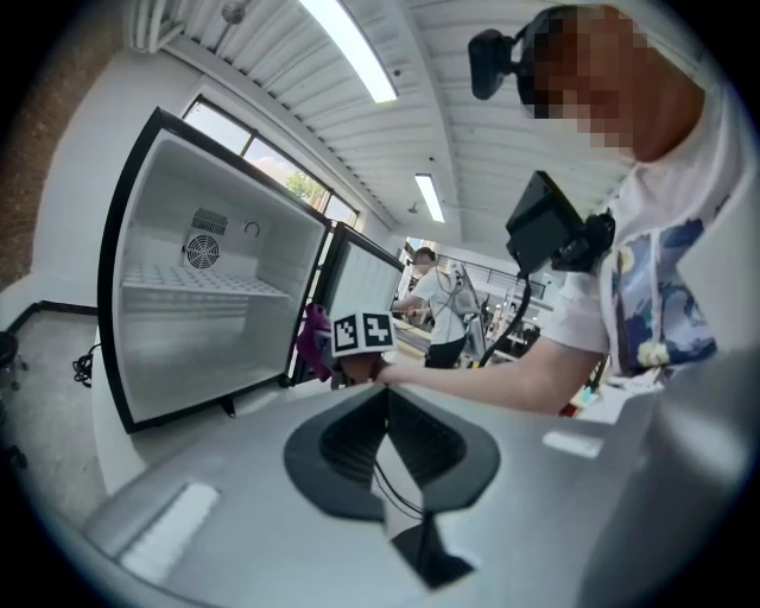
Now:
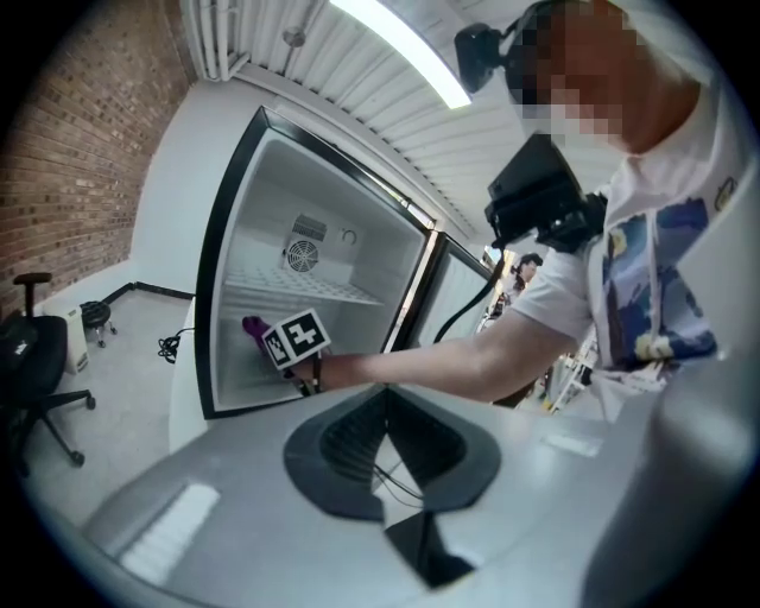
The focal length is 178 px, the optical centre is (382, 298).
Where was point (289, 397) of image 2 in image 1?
[202, 400]
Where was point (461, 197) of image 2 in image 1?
[383, 190]
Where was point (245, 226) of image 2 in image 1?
[141, 224]
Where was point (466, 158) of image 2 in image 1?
[389, 152]
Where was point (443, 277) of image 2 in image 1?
[344, 265]
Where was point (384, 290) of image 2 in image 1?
[287, 281]
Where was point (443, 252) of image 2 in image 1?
[342, 241]
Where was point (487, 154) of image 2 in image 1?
[409, 150]
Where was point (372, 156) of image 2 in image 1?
[294, 144]
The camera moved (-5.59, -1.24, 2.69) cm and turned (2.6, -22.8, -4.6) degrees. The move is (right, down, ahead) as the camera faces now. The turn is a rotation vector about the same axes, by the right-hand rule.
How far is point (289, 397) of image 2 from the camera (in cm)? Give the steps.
Match in image 1: (202, 400)
Lens distortion: too large to triangulate
Depth ≈ 29.4 cm
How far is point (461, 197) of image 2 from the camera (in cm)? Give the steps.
Match in image 1: (383, 190)
Lens distortion: too large to triangulate
Depth ≈ 288.1 cm
